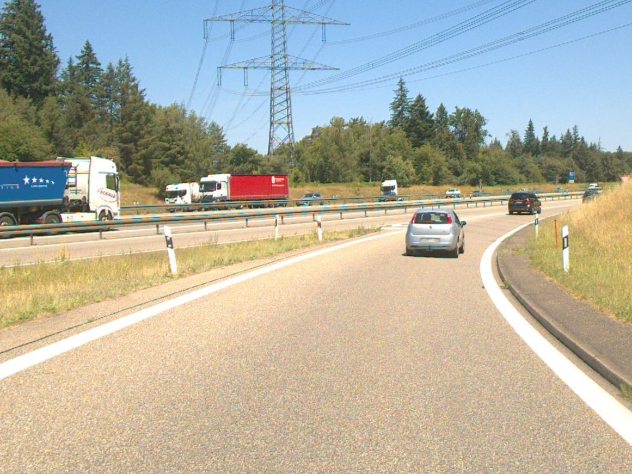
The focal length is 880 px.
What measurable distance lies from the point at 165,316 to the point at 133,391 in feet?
16.7

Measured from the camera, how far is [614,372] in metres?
8.38

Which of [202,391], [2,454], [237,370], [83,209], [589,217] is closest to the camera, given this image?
[2,454]

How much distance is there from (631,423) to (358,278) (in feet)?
43.3

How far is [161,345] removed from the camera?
10.1m

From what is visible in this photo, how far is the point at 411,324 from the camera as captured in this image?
12422mm

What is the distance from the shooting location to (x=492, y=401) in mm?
7442

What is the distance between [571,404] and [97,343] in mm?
5388

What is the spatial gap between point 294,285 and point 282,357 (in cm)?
839

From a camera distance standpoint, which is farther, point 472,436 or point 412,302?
point 412,302

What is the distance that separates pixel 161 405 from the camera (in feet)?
23.4

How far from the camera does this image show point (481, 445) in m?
5.98

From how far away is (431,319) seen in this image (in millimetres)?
13042

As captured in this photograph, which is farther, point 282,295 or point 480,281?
point 480,281

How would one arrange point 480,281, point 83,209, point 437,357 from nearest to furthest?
point 437,357 < point 480,281 < point 83,209

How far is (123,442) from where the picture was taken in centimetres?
595

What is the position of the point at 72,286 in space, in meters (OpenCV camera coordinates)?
(-4.52, 0.87, 16.85)

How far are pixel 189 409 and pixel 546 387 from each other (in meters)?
3.32

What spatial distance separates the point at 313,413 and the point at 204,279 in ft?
38.9

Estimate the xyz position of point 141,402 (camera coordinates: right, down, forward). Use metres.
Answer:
(-1.38, 1.26, 7.19)

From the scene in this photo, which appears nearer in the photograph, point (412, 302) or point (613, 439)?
point (613, 439)

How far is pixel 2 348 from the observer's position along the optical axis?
9.59 meters

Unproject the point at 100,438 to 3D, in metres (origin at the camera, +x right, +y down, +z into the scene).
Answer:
(-1.42, 1.28, 6.03)
